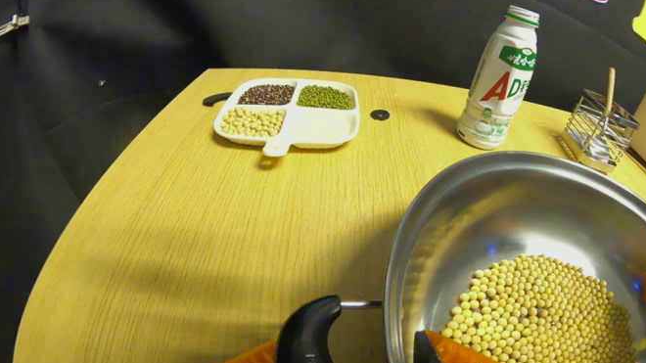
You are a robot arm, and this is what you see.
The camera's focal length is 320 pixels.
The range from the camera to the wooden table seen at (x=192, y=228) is 23 centimeters.
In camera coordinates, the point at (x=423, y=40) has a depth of 53 centimeters.
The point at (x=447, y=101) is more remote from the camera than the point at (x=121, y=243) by 26 centimeters.
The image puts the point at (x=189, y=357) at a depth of 14 centimeters.
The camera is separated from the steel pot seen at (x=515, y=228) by 21 centimeters.
